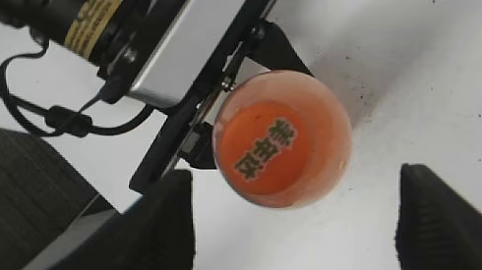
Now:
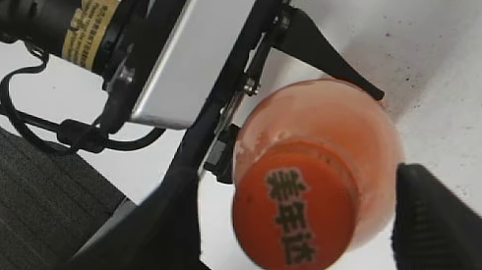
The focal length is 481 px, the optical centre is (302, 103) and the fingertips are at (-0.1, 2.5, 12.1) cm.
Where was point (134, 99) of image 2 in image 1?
[134, 76]
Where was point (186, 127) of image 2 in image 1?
[172, 107]
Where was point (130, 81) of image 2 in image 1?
[132, 60]
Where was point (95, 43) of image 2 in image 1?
[96, 34]
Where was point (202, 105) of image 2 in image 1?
[185, 92]
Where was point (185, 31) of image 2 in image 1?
[182, 25]
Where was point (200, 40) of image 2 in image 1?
[194, 32]
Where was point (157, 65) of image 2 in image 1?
[157, 48]
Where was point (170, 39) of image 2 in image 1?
[170, 29]
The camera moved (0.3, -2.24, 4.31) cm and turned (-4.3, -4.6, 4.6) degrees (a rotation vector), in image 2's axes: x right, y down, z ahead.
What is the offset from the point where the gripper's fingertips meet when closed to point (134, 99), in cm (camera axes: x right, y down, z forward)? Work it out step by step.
In image 1: (134, 76)
Lens distortion: small
Without the rotation = (134, 76) rotated by (4.3, 4.6, -4.6) degrees = (172, 53)
Disparity in y = 53 - 99 = -46 px
Pixels from centre = 53 - 103 = -50 px
Depth = (focal length · move down - pixels from centre · move ahead) / disparity = (481 · (-2.24) - (-50) · 4.31) / (-46) = (-1077.44 - (-215.5)) / (-46) = -861.94 / (-46) = 18.7 cm
Right of the camera = (x - centre x) · depth / focal length = (134 - 302) · 18.7 / 481 = -6.5 cm
Down from the camera = (y - centre y) · depth / focal length = (99 - 103) · 18.7 / 481 = -0.2 cm
Offset = (right, down, depth) - fingertips = (-6.5, -0.2, 18.7) - (-0.1, 2.5, 12.1) = (-6.4, -2.7, 6.6) cm
Between the fingers? no
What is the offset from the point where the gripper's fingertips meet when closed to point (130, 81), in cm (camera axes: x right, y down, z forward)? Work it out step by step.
In image 1: (132, 60)
Lens distortion: small
Without the rotation = (132, 60) rotated by (4.3, 4.6, -4.6) degrees = (169, 37)
Disparity in y = 37 - 81 = -44 px
Pixels from centre = 37 - 103 = -66 px
Depth = (focal length · move down - pixels from centre · move ahead) / disparity = (481 · (-2.24) - (-66) · 4.31) / (-44) = (-1077.44 - (-284.46)) / (-44) = -792.98 / (-44) = 18.0 cm
Right of the camera = (x - centre x) · depth / focal length = (130 - 302) · 18.0 / 481 = -6.4 cm
Down from the camera = (y - centre y) · depth / focal length = (81 - 103) · 18.0 / 481 = -0.8 cm
Offset = (right, down, depth) - fingertips = (-6.4, -0.8, 18.0) - (-0.1, 2.5, 12.1) = (-6.3, -3.3, 5.9) cm
Between the fingers? no
